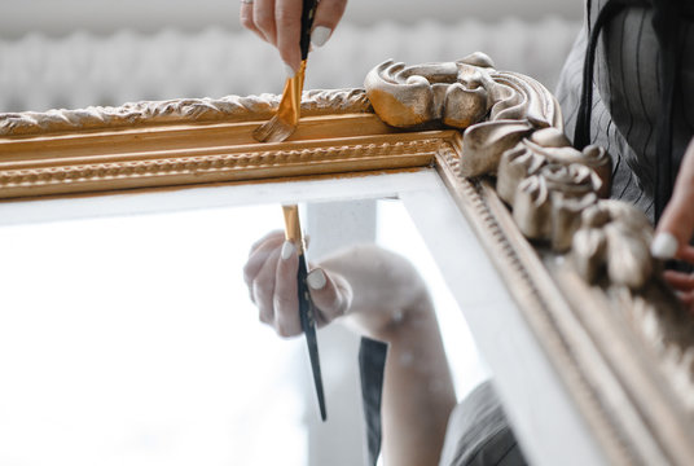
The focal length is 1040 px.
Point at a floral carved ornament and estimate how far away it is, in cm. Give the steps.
Pixel: (522, 159)
Endpoints: (387, 61), (651, 268)
Size in pixels = √((651 − 387)² + (268 − 61)²) = 335 px
Physical size ≈ 27.0 cm
Depth = focal length × physical size / size in pixels = 1040 × 27.0 / 335 = 83.8 cm
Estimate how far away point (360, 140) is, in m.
0.965
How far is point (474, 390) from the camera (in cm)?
71.1
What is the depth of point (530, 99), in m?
0.950
